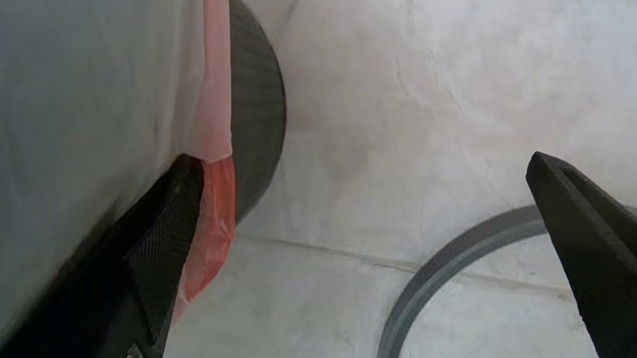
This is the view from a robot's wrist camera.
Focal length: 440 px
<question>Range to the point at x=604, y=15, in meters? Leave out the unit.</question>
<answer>0.233</answer>
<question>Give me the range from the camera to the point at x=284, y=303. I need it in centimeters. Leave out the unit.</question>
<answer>30.9</answer>
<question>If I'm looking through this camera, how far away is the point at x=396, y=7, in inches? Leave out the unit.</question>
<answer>9.9</answer>
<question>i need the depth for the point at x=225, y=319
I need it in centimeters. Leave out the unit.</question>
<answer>31.9</answer>
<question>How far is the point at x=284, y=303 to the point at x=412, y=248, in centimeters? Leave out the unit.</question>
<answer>9.9</answer>
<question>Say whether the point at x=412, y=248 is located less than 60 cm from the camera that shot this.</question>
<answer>Yep</answer>
